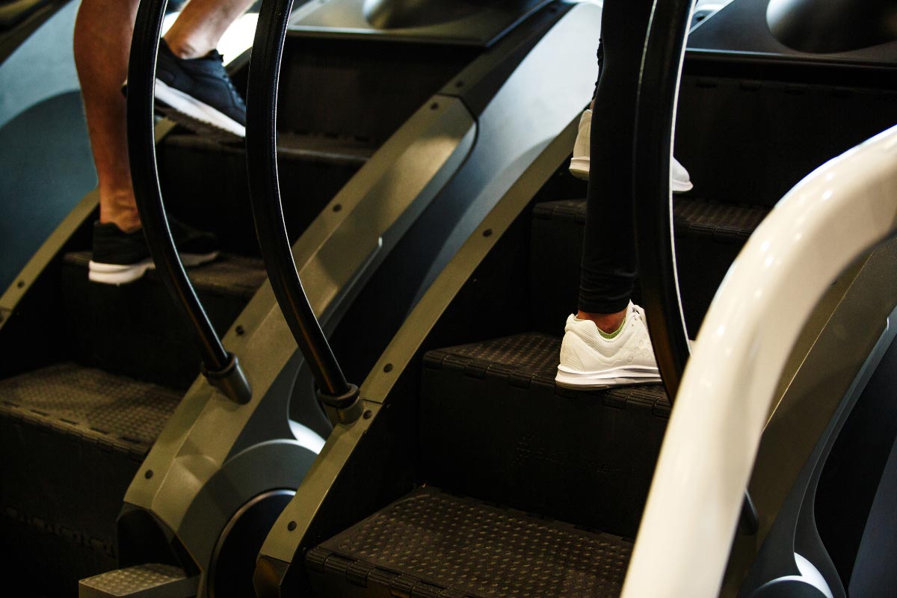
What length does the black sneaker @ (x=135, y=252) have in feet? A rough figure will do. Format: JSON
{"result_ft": 1}
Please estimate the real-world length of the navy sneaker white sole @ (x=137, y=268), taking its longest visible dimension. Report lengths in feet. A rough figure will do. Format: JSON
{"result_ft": 1}
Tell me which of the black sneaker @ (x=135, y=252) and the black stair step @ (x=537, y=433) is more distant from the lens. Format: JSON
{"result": "black sneaker"}
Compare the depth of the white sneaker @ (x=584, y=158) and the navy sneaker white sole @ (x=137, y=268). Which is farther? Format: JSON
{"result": "navy sneaker white sole"}
